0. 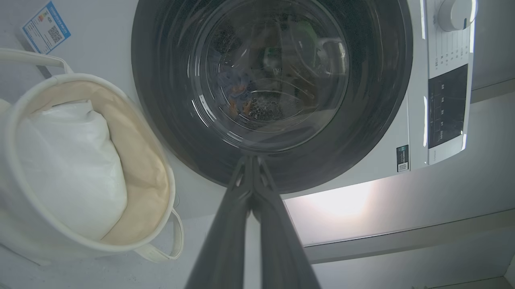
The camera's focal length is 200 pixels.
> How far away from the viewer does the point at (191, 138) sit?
43.7 cm
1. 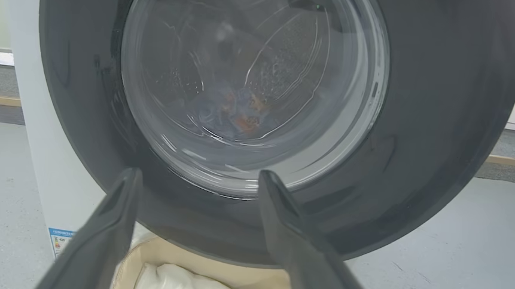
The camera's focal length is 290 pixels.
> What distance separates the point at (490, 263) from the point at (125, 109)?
106.6 cm
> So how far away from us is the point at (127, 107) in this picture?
41.1 cm
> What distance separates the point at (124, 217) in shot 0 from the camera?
38.4 cm
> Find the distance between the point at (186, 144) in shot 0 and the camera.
43.8 cm
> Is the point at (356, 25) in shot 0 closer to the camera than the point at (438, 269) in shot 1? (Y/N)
Y
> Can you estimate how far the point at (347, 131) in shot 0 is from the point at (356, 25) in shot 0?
19.2 cm
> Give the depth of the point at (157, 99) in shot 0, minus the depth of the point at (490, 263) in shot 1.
-51.1 cm
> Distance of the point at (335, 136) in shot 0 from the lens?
40.2 cm
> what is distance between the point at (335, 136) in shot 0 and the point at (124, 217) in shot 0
45.1 cm
